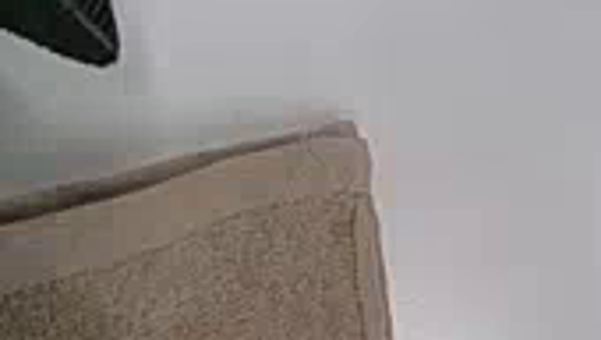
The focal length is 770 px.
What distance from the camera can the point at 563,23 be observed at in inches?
12.62

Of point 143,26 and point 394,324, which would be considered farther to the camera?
point 394,324

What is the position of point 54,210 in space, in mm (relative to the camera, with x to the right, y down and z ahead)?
(-62, 11, 207)

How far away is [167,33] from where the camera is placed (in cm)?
22.7

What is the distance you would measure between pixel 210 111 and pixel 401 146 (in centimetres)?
7.4

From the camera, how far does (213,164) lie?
0.228 metres

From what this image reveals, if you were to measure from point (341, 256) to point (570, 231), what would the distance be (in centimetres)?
12.7

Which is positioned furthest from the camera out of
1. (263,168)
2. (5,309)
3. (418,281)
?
(418,281)

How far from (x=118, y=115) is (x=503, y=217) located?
159 mm

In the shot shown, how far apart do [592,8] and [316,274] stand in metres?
0.182

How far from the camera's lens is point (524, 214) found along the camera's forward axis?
31.0cm

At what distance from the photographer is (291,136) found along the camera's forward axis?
25.0cm

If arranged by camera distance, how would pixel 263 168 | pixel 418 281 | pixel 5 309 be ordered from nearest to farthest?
pixel 5 309
pixel 263 168
pixel 418 281

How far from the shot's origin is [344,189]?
25.4 centimetres

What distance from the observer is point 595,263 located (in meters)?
0.337

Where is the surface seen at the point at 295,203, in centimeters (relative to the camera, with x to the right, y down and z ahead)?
(-0.1, 1.1, 24.5)

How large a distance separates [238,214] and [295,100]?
0.139 ft

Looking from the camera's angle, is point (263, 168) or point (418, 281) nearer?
point (263, 168)

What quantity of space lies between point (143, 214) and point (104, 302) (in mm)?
26

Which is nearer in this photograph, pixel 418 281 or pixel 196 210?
pixel 196 210

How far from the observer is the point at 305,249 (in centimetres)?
24.8

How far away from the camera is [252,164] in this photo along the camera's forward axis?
235mm

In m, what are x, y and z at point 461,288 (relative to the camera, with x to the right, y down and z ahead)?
(0.063, 0.046, 0.290)
